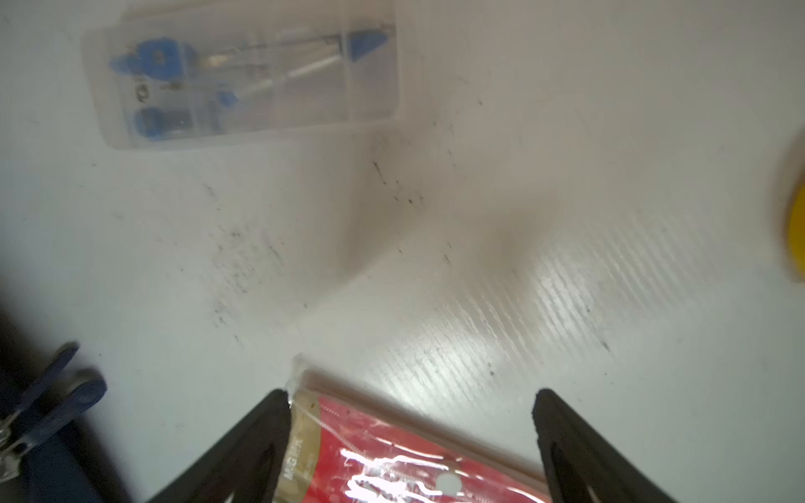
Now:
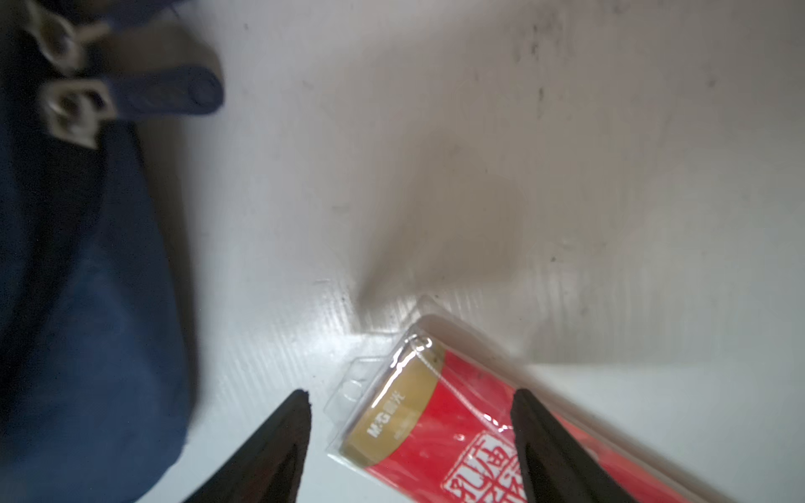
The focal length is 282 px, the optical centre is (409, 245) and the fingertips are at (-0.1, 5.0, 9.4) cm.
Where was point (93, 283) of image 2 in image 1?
out of view
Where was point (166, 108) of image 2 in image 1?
[65, 422]
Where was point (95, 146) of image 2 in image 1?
[18, 473]
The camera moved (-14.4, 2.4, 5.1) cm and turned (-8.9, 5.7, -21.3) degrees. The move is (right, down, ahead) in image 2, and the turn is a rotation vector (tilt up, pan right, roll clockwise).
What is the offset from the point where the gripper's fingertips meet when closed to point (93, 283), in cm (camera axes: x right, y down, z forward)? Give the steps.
Match in image 1: out of view, so can't triangulate
Depth ~ 8.0 cm
Right of the camera = (x - centre x) * depth / focal length = (93 - 409) * 8.0 / 282 = -9.0 cm
Down from the camera = (y - centre y) * depth / focal length = (283 - 245) * 8.0 / 282 = 1.1 cm
From the fingertips = (right, down, depth) - fingertips = (-9.0, 1.1, 8.0) - (-0.1, 5.0, 9.4) = (-8.9, -3.9, -1.4) cm
Would the fingertips close on that exact spot? no
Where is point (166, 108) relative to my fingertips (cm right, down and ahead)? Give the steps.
Match in image 1: (65, 422)
Lens distortion: small
Without the rotation = (65, 422) rotated by (8.9, -5.7, 21.3) degrees = (-32, 238)
Disparity in x = -32 - 166 = -198 px
Pixels from centre = -32 - 409 = -441 px
Depth = (focal length * move right - pixels from centre * move ahead) / disparity = (282 * (-14.4) - (-441) * 5.1) / (-198) = (-4060.8 - (-2249.1)) / (-198) = -1811.7 / (-198) = 9.2 cm
Right of the camera ~ -8.0 cm
Down from the camera ~ -4.1 cm
From the fingertips = (right, down, depth) - fingertips = (-8.0, -4.1, 9.2) - (-0.1, 5.0, 9.4) = (-7.9, -9.1, -0.2) cm
Would the fingertips close on that exact spot? no
